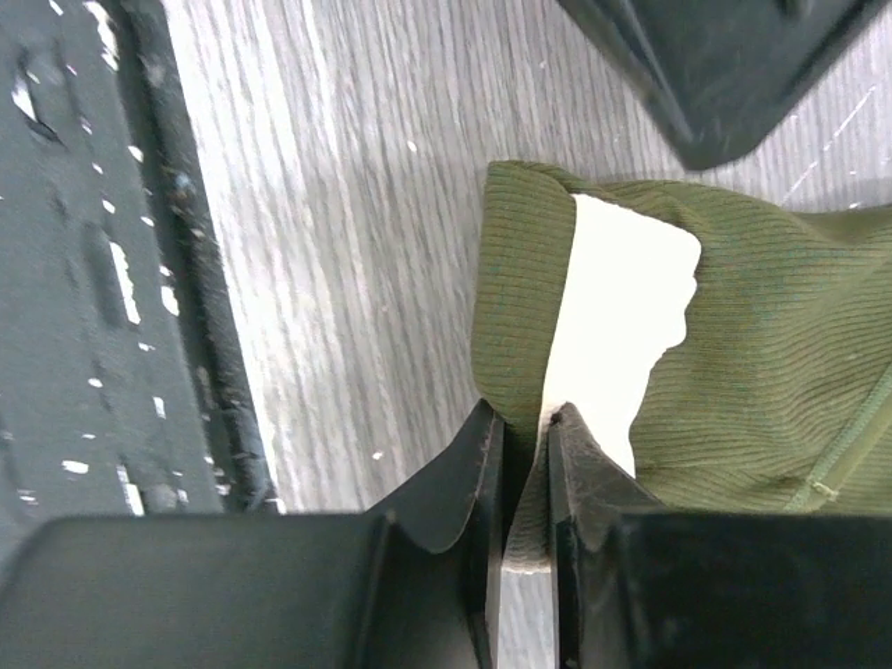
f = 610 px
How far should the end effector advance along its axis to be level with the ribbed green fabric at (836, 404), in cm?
1.5 cm.
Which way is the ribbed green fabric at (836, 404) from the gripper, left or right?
Right.
